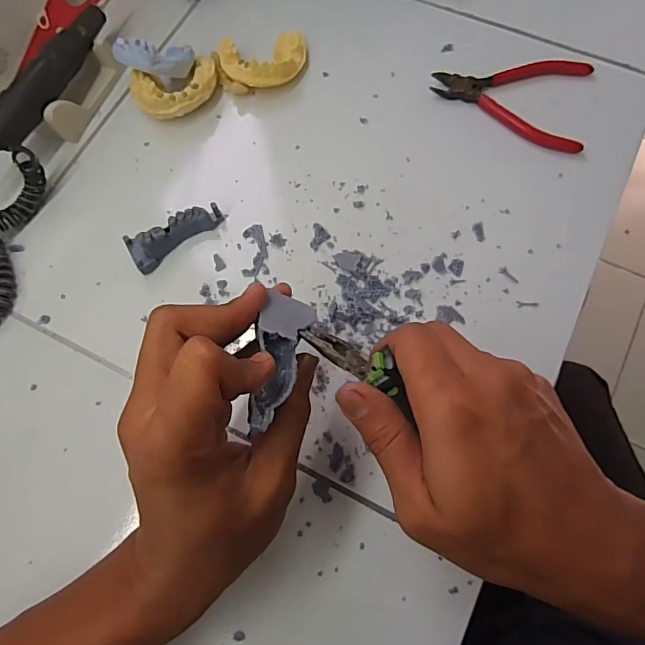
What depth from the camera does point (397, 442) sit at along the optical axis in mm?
218

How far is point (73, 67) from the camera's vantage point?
37.4cm

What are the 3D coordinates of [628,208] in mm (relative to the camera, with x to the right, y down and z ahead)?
(794, -296, 1218)

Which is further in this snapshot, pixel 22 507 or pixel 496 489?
pixel 22 507

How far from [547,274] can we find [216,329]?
236mm

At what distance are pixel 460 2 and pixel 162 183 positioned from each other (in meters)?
0.305

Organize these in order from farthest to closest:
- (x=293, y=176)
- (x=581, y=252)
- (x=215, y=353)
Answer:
(x=293, y=176) → (x=581, y=252) → (x=215, y=353)

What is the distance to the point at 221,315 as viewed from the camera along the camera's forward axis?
0.754 ft

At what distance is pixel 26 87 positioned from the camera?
0.348 metres

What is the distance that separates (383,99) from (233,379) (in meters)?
0.292

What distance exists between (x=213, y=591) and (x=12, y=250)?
0.289 m

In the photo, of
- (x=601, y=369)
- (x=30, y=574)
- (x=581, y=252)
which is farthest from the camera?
(x=601, y=369)

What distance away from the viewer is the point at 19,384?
0.322 metres

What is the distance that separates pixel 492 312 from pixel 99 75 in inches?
14.59

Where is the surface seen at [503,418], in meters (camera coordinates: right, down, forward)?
(0.077, 0.041, 0.200)

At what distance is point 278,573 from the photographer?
11.03 inches

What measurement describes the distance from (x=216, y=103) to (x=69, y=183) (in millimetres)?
135

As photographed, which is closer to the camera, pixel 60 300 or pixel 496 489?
pixel 496 489

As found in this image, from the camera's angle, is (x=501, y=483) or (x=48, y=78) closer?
(x=501, y=483)

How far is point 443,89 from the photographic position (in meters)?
0.379

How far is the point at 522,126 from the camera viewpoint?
37.0cm

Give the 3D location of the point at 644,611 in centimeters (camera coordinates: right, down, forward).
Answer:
(13.3, 12.0, 19.4)

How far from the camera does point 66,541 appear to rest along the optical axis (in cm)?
29.3
